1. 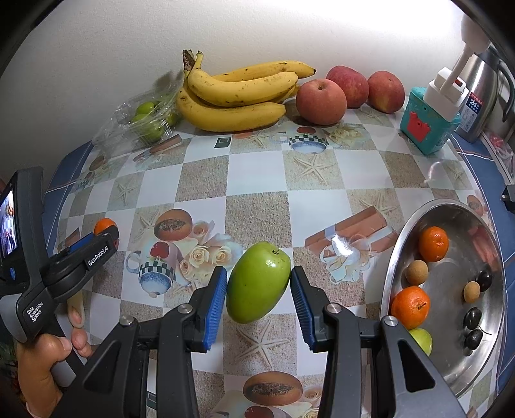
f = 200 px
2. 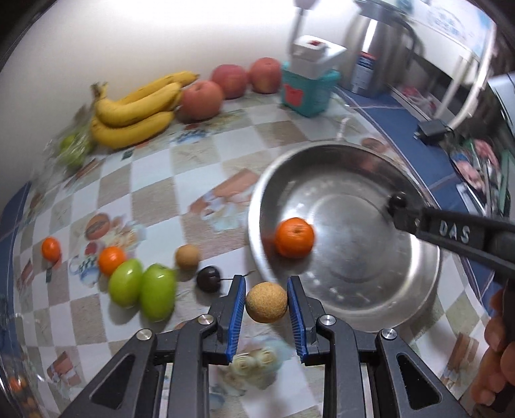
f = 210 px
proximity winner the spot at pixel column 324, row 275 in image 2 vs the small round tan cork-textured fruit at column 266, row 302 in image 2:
The small round tan cork-textured fruit at column 266, row 302 in image 2.
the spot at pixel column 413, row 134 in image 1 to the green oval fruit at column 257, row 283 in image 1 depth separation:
101 millimetres.
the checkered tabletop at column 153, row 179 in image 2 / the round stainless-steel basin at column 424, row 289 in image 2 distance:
361 millimetres.
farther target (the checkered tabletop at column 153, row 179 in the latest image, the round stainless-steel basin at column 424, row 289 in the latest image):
The checkered tabletop.
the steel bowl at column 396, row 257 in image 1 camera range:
133 millimetres.
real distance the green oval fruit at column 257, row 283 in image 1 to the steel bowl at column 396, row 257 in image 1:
119 millimetres.
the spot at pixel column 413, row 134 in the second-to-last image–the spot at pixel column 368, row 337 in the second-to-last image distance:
306 millimetres.
